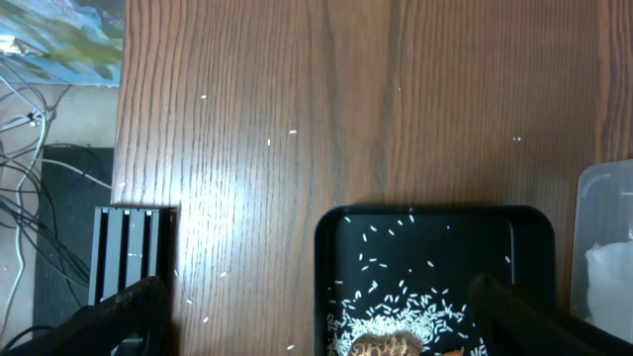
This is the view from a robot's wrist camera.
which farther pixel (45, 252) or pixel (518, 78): pixel (45, 252)
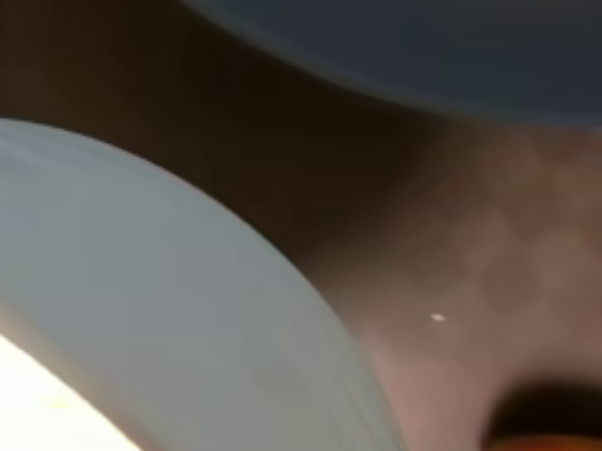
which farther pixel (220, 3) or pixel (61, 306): pixel (220, 3)
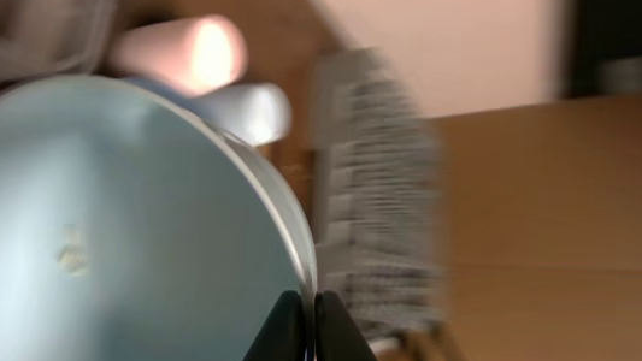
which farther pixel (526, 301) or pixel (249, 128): pixel (526, 301)
